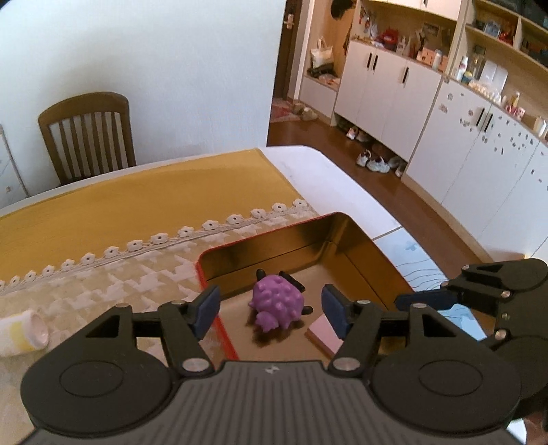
From the image, the width of the knobbly purple ball is estimated at 44 mm.
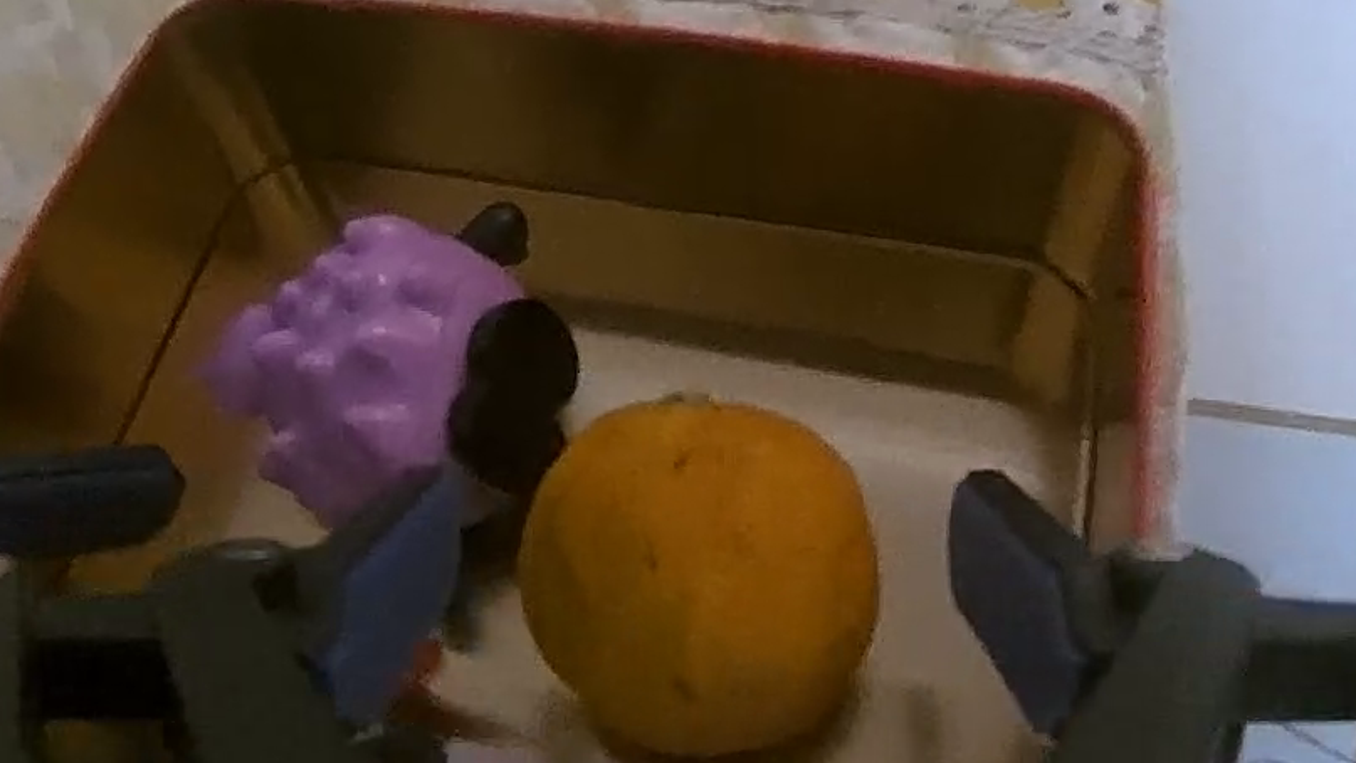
From the image, the width of the purple toy is estimated at 50 mm.
